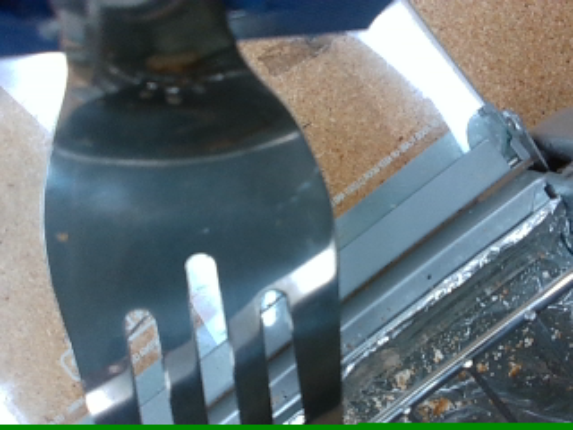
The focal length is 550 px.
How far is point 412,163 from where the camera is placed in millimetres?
188

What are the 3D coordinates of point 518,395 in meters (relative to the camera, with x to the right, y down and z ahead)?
(0.081, 0.066, 0.200)

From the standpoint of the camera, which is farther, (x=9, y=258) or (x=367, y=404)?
(x=9, y=258)

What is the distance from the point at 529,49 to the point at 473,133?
3.53 inches

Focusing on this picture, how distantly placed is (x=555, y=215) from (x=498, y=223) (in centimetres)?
1.7

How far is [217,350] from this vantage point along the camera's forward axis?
0.191 m

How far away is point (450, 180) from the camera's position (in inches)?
7.27

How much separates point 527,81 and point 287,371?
171mm

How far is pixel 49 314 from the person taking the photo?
25.5 centimetres

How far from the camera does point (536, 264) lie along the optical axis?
18.5 centimetres

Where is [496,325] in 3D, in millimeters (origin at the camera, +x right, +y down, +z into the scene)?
(48, 27, 131)

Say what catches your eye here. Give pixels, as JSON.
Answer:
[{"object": "slotted metal spatula", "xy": [197, 233]}]

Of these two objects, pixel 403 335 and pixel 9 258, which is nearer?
pixel 403 335

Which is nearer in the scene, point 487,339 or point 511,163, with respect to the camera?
point 487,339

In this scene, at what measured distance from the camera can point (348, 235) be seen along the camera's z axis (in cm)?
18.9

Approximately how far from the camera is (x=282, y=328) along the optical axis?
188mm

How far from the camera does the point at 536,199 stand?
174 mm

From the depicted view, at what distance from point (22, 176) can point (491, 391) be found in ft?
0.687
